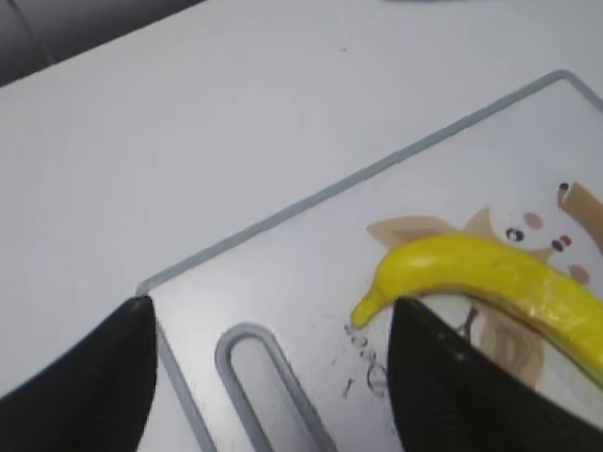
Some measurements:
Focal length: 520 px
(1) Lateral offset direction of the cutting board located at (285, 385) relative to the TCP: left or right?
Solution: right
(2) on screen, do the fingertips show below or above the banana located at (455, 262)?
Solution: below
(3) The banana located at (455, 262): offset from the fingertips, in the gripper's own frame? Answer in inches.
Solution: 4.4 inches right, 2.9 inches down and 7.1 inches forward
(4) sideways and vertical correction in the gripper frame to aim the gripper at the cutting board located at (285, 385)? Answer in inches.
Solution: 0.4 inches right and 5.8 inches down
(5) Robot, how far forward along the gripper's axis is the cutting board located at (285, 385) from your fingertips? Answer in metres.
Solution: 0.159 metres
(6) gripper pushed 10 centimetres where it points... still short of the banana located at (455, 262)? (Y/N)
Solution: Y
